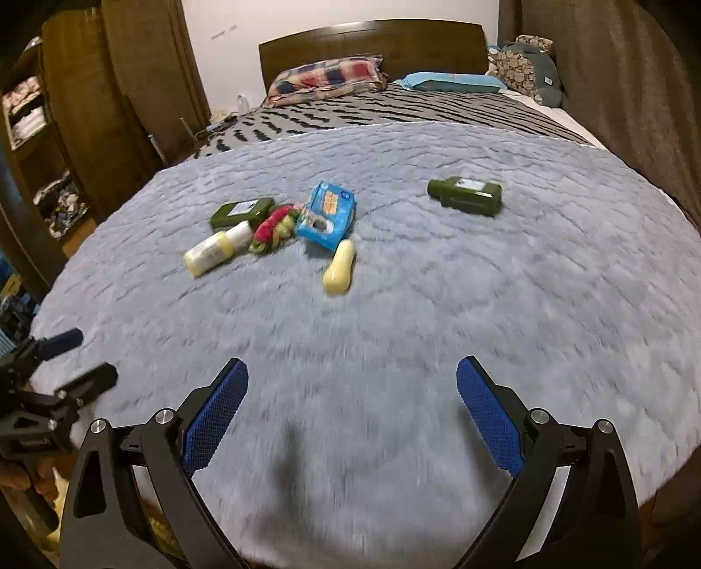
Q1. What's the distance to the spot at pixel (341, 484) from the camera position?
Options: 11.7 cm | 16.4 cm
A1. 11.7 cm

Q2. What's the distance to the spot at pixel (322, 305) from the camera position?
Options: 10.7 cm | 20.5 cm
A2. 20.5 cm

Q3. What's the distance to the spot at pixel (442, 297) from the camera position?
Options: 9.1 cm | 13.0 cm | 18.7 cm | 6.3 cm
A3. 18.7 cm

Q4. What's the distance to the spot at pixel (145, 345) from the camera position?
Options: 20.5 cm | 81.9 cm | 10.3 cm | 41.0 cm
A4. 20.5 cm

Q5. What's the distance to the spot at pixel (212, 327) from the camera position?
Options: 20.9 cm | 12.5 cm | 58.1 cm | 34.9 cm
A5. 20.9 cm

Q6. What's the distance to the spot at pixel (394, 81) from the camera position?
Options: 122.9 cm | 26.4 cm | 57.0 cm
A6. 122.9 cm

